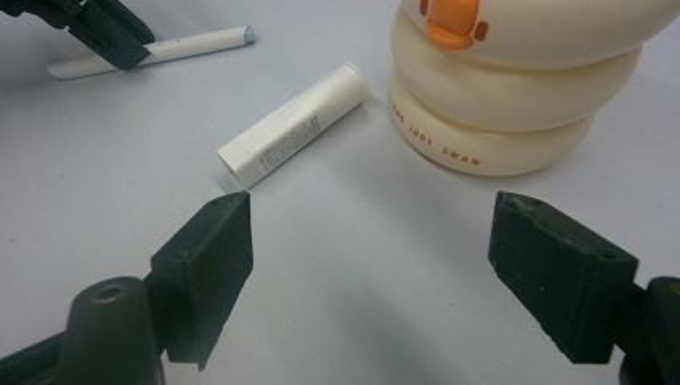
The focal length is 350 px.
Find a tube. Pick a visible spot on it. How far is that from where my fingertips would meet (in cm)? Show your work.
Where the fingertips would meet: at (366, 218), depth ≈ 11.2 cm
Tube: at (294, 124), depth ≈ 17.9 cm
Forward = object depth - fingertip depth = 17.9 - 11.2 = 6.7 cm
Right of the fingertips ≈ -3.2 cm
Down from the fingertips ≈ -4.3 cm
Straight-line distance = sqrt(forward^2 + right^2 + down^2) = sqrt(6.7^2 + (-3.2)^2 + (-4.3)^2) = 8.6 cm
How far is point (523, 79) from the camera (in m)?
0.121
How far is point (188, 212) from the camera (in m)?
0.181
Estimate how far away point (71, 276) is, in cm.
16.6
